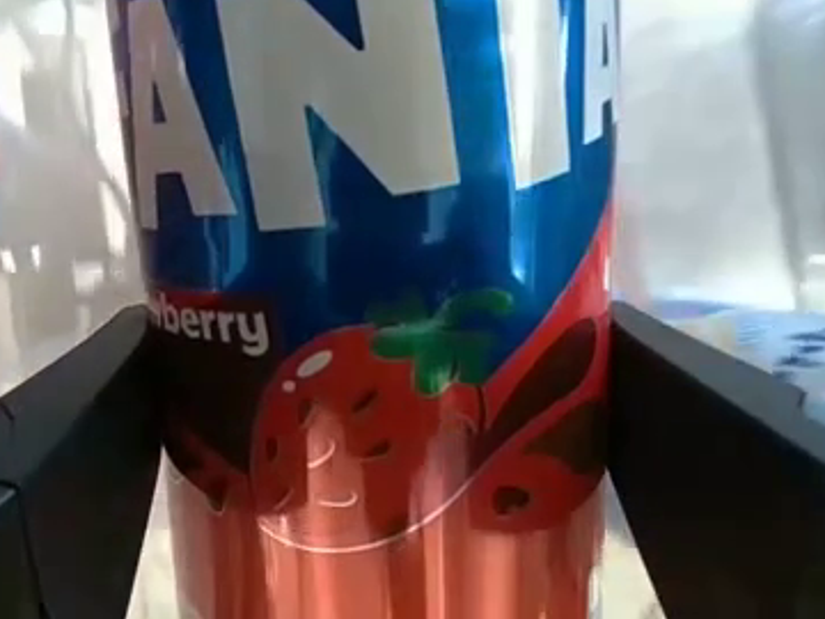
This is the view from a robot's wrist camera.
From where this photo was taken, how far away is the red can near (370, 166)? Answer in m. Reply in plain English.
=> The camera is 0.074 m from the red can near (370, 166).
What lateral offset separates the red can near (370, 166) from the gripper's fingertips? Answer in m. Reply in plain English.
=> 0.005 m left.
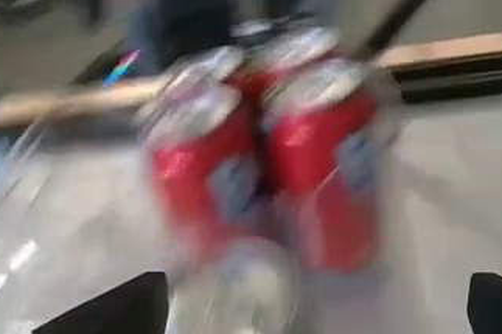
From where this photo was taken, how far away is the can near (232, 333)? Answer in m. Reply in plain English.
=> The camera is 0.164 m from the can near (232, 333).
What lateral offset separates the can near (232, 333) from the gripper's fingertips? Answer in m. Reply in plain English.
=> 0.026 m left.
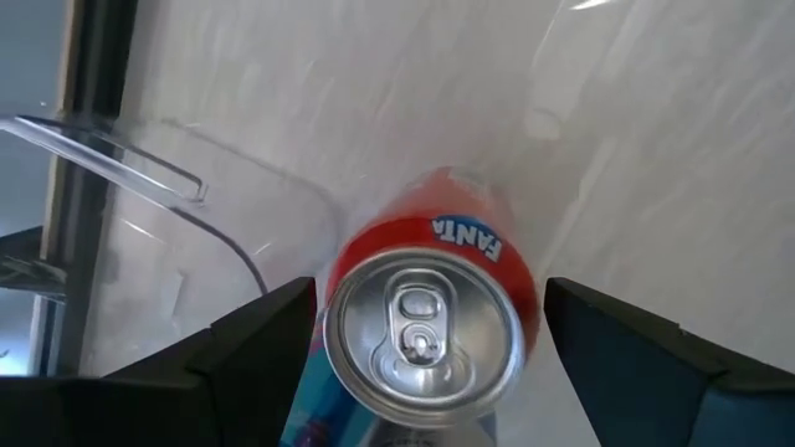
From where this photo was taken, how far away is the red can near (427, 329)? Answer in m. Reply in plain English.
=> The camera is 0.097 m from the red can near (427, 329).
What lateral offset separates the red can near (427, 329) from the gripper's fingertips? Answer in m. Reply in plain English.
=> 0.003 m left.
